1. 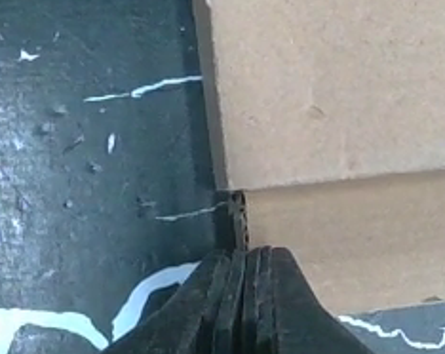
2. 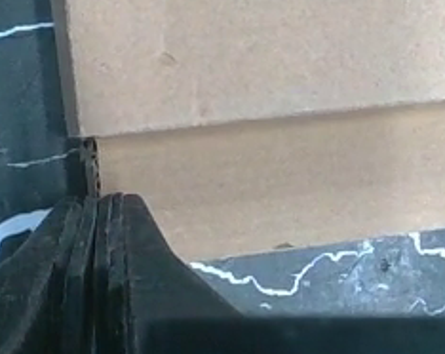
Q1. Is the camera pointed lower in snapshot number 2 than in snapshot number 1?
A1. yes

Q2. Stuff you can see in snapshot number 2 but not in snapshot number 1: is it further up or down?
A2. down

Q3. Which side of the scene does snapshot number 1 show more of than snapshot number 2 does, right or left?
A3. left

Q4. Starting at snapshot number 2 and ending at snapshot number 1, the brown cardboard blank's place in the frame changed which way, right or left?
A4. right

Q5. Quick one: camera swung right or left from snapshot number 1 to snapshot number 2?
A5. right

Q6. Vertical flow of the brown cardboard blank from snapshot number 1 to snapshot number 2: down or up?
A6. up

